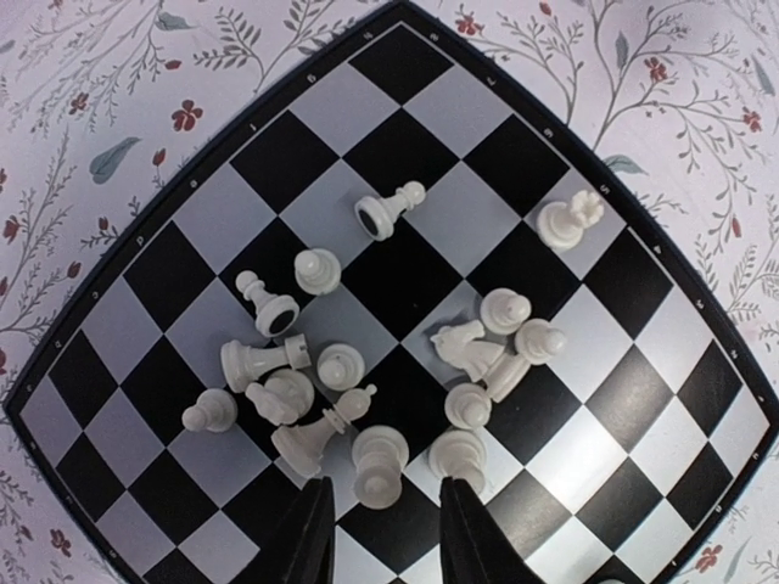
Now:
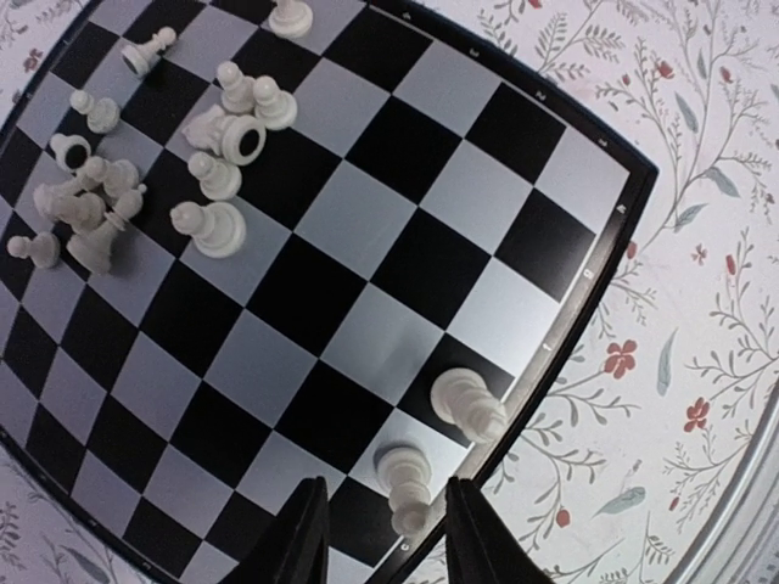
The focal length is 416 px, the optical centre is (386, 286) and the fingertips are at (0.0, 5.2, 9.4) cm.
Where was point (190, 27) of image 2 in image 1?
[439, 184]
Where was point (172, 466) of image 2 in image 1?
out of view
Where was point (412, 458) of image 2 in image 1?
out of view
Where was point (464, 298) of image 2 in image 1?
[631, 532]
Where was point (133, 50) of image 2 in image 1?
[377, 206]
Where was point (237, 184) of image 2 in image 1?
[486, 417]
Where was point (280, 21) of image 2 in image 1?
[556, 233]
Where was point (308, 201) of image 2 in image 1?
[543, 441]
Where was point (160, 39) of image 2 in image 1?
[407, 196]
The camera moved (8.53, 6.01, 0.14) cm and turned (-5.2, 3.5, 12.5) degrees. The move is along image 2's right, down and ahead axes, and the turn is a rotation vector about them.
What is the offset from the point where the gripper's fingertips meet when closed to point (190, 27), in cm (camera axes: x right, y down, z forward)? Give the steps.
Match in image 1: (439, 184)
Lens distortion: too large to triangulate
Depth by eye ≈ 14.2 cm
Right of the camera ≈ -8.5 cm
Down from the camera ≈ -11.2 cm
Offset = (right, down, depth) − fingertips = (-8.5, -11.2, 14.2) − (0.0, 5.2, 9.4) = (-8.5, -16.4, 4.8) cm
Would closing now pinch that exact spot? no
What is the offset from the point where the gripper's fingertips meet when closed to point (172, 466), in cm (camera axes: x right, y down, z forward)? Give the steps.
Match in image 1: out of view, so can't triangulate
Depth by eye ≈ 13.8 cm
Right of the camera ≈ -8.4 cm
Down from the camera ≈ 7.1 cm
Offset = (right, down, depth) − fingertips = (-8.4, 7.1, 13.8) − (0.0, 5.2, 9.4) = (-8.4, 1.9, 4.4) cm
Would closing now pinch that exact spot? no
